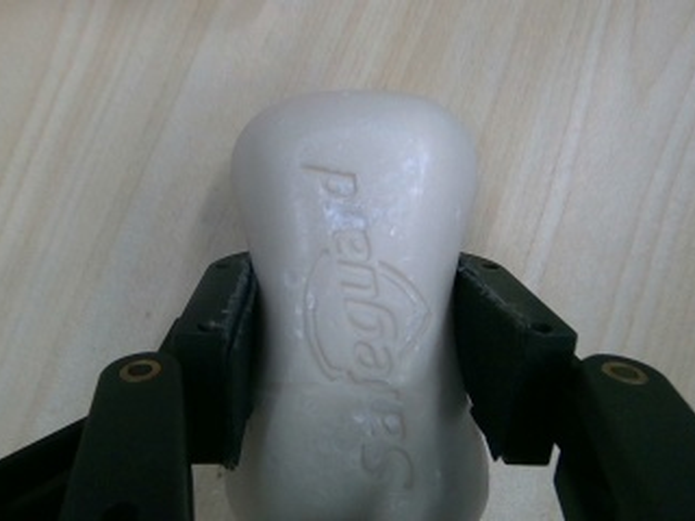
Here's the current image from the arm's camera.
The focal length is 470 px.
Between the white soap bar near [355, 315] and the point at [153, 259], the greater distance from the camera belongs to the point at [153, 259].
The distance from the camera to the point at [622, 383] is 67 mm.
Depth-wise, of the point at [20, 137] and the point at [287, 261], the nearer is the point at [287, 261].
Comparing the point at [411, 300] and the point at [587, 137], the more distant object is the point at [587, 137].
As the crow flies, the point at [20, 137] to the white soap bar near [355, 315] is 114 mm.
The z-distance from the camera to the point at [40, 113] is 126 mm.
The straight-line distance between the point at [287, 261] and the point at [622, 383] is 51 mm.
